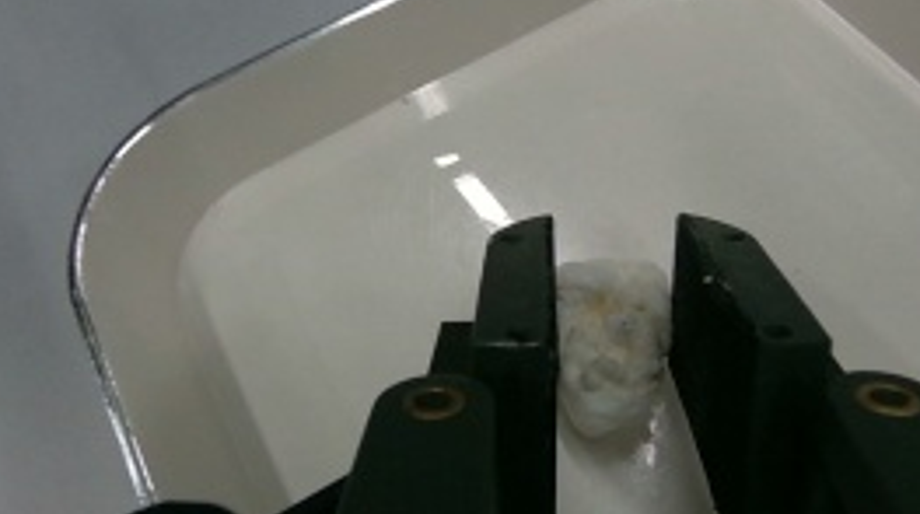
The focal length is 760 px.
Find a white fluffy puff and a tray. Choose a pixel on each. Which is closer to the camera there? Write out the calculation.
White fluffy puff: at (610, 291), depth ≈ 9.7 cm
Tray: at (708, 50), depth ≈ 14.9 cm
Compare the depths: 9.7 < 14.9
Answer: white fluffy puff
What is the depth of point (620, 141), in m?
0.139
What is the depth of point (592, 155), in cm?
13.7
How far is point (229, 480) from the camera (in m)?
0.110
